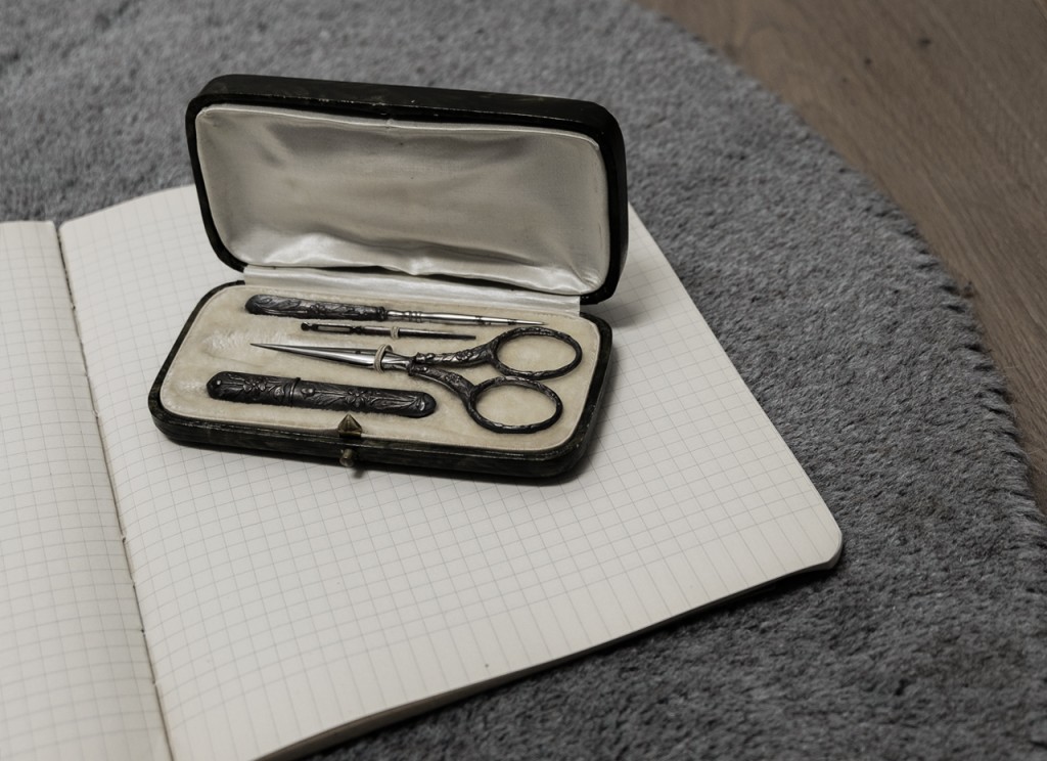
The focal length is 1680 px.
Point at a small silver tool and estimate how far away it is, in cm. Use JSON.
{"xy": [383, 330], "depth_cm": 47.2}
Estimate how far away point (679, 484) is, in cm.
44.3
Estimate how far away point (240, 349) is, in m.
0.471
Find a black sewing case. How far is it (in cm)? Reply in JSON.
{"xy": [392, 260], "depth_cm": 49.0}
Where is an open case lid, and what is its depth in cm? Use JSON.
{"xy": [412, 181], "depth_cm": 46.8}
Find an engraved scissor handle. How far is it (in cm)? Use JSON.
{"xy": [495, 359], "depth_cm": 45.6}
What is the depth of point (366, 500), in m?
0.442
